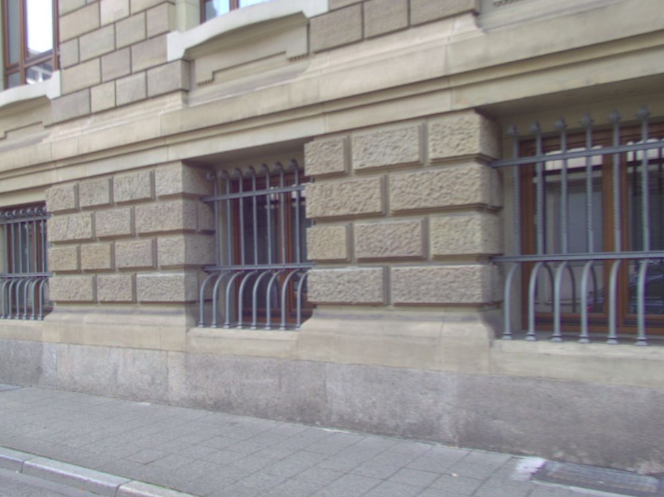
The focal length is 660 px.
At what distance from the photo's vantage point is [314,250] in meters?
6.26

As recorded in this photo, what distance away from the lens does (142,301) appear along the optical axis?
744cm

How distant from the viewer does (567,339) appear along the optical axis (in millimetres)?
5248

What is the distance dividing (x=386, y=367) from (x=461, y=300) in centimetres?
83

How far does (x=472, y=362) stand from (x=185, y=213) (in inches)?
136

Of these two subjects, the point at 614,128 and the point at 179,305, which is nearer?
the point at 614,128

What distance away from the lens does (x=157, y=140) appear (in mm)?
7295

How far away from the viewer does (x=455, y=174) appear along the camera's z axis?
557cm

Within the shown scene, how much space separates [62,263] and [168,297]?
1965mm

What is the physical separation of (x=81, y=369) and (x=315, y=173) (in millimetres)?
3773

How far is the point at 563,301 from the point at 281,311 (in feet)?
9.46

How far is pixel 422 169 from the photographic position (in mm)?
5711

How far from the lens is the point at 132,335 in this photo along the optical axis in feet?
24.3

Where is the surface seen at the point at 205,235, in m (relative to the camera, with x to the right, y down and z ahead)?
(-1.45, -0.15, 7.45)

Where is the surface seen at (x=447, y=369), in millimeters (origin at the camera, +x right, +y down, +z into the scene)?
(910, 956, 5485)

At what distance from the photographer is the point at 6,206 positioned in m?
9.08

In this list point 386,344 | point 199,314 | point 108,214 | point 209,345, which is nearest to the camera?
point 386,344

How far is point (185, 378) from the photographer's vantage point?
6935mm

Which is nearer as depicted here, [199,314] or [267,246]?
[199,314]

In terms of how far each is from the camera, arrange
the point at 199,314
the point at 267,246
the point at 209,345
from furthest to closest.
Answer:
the point at 267,246
the point at 199,314
the point at 209,345

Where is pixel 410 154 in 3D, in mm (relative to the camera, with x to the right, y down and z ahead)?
(638, -768, 5771)

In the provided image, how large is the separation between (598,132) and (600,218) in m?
0.68

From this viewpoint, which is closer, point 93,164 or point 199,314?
point 199,314
